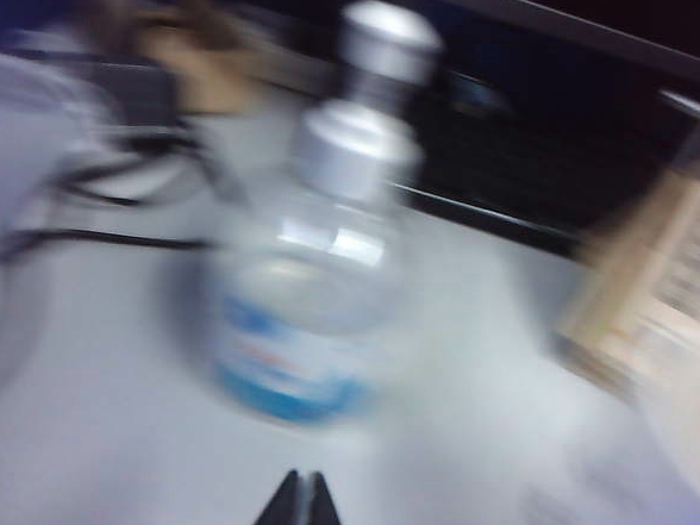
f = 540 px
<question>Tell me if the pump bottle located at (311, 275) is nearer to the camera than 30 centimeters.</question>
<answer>Yes.</answer>
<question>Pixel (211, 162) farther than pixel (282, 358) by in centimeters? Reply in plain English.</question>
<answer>The depth of pixel (211, 162) minus the depth of pixel (282, 358) comes out to 17.5 centimeters.</answer>
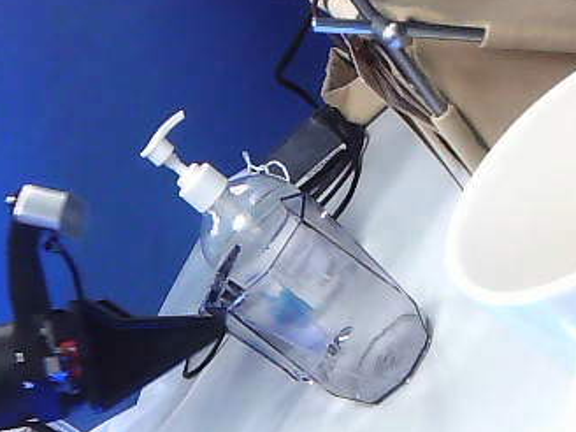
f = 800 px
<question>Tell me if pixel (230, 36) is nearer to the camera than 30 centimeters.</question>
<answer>No.</answer>
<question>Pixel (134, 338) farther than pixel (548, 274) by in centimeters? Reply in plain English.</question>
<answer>The depth of pixel (134, 338) minus the depth of pixel (548, 274) comes out to 21.6 centimeters.</answer>
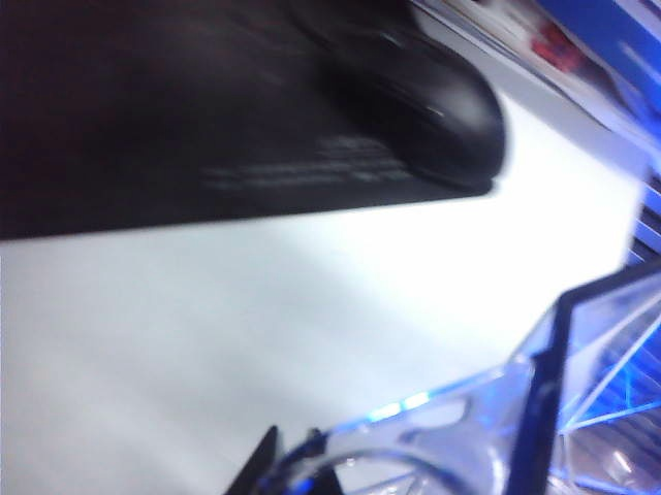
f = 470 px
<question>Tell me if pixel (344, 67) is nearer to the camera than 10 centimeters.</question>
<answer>No.</answer>
